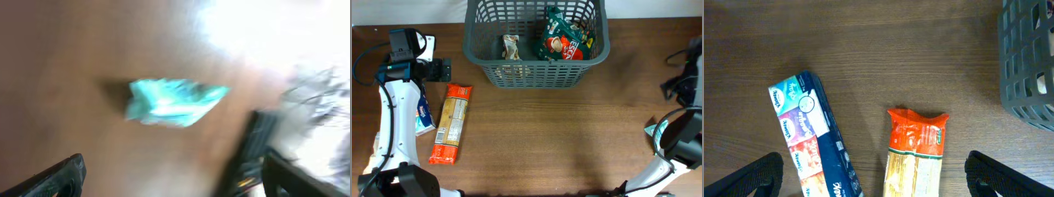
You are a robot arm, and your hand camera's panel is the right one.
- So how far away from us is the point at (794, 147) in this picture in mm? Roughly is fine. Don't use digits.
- Two hundred seventy-seven millimetres.
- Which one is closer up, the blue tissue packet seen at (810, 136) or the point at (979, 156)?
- The point at (979, 156).
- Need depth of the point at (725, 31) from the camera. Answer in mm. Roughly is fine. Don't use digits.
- Four hundred one millimetres.
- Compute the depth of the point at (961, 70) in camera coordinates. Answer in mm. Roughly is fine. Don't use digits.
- Three hundred three millimetres.
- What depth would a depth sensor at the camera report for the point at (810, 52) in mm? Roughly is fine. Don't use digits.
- Three hundred fifty-six millimetres.
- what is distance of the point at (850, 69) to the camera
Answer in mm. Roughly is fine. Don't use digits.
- Three hundred thirty-seven millimetres.
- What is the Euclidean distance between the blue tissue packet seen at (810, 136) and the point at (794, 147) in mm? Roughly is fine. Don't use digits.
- Thirty-one millimetres.
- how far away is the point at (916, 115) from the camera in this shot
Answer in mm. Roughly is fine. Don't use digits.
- Two hundred ninety-four millimetres.
